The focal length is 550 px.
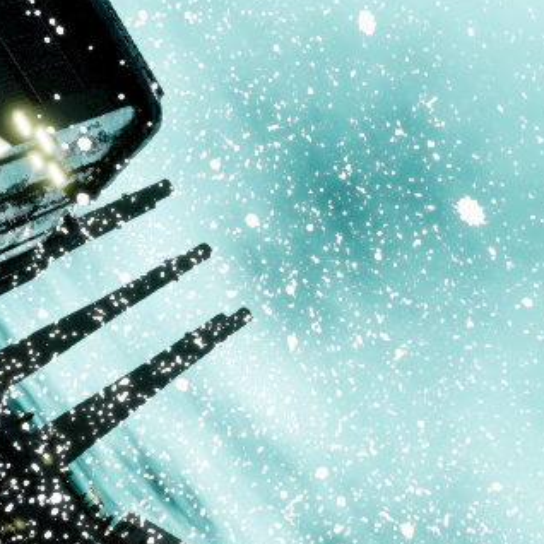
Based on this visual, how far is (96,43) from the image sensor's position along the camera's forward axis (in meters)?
20.1

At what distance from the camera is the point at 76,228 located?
133 feet

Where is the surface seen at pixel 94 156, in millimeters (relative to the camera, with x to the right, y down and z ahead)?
(-7962, -5540, 27330)

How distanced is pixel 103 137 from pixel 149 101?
17.0 feet

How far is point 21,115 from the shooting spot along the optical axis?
18229 millimetres

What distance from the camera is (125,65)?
19.9 meters

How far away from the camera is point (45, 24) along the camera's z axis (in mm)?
20264

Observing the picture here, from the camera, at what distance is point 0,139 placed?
61.9 ft

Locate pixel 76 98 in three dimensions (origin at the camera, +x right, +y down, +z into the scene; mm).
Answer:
(-6499, -6082, 20134)

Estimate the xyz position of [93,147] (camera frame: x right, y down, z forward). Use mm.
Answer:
(-7515, -5552, 25537)

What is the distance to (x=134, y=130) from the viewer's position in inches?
842

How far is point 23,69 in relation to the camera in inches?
781

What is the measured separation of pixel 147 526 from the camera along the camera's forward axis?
53590mm
